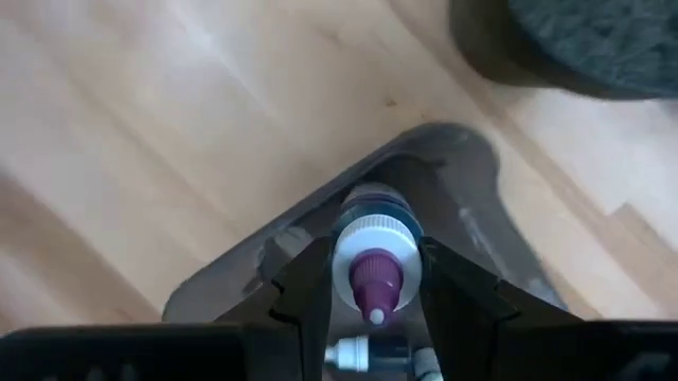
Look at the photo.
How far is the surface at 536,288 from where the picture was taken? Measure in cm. 20.0 cm
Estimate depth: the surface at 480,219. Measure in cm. 19.5 cm
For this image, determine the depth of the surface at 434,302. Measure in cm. 8.6 cm
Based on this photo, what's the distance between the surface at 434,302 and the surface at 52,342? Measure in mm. 75 mm
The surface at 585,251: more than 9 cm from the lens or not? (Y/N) Y
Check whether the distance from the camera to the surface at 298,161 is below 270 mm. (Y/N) Y
